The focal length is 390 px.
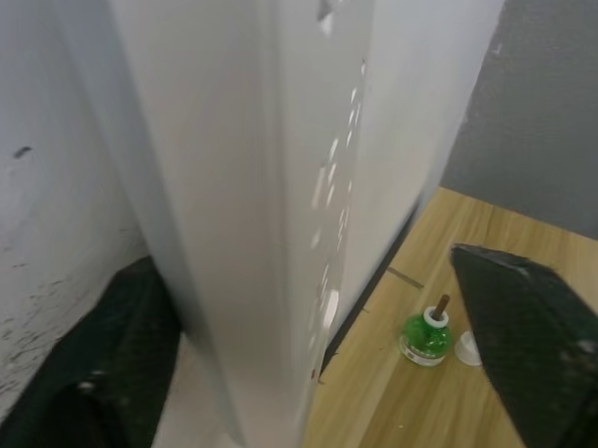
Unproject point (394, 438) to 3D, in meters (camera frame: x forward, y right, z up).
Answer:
(0.314, 0.076, -0.170)

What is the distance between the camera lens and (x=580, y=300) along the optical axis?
6.8cm

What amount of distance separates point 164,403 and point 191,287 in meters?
0.022

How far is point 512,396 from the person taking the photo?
0.247 feet

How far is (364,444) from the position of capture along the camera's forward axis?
12.16 inches

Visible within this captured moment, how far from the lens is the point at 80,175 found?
0.070 meters

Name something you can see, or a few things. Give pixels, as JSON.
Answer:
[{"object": "small white cap", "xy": [468, 349]}]

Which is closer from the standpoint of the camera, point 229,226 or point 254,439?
point 229,226

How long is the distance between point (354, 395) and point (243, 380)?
278mm

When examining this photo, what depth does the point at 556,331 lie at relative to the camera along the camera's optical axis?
0.211 feet

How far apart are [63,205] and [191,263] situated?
0.087 ft

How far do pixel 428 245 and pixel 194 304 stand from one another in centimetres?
46.6

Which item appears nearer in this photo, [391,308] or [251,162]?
[251,162]

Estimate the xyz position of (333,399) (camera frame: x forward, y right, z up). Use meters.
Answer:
(0.336, 0.029, -0.149)

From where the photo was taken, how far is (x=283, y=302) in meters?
0.075

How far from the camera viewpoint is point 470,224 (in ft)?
1.790

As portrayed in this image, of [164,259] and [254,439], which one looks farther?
[254,439]

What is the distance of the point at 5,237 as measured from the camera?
0.213 ft
